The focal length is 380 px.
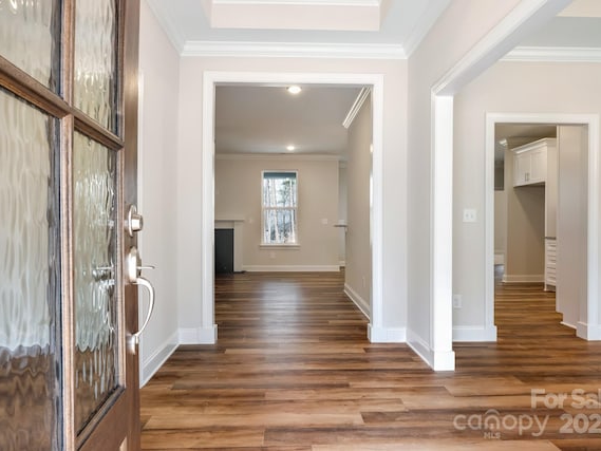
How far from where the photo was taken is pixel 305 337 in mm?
3380

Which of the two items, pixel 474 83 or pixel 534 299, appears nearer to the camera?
pixel 474 83

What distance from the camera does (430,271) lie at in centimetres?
268

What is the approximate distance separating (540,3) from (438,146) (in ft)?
3.71

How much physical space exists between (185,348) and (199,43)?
8.10ft

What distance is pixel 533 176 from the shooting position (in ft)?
20.4

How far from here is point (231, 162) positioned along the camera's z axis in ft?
27.3

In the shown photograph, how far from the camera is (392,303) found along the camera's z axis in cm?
320

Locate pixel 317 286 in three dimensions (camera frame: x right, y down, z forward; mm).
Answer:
(284, 1022, 6307)

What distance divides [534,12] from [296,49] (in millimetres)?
1906

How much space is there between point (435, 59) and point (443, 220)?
1113 millimetres

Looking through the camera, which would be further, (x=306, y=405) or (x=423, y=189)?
(x=423, y=189)

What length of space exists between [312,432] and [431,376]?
1052mm

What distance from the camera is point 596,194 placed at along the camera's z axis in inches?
130

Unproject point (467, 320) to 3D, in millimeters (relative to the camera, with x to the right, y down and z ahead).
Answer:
(1455, 829, 3292)

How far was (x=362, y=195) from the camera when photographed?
4.46 meters

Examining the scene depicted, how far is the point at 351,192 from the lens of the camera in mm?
5282

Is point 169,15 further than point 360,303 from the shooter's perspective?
No

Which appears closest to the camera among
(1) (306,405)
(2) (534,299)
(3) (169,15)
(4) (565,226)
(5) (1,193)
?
(5) (1,193)

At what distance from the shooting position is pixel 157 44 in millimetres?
2579

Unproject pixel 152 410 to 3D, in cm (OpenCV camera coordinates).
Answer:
(-80, 100, 204)

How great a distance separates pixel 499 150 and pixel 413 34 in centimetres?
609

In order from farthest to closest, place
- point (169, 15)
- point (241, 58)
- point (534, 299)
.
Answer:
point (534, 299)
point (241, 58)
point (169, 15)
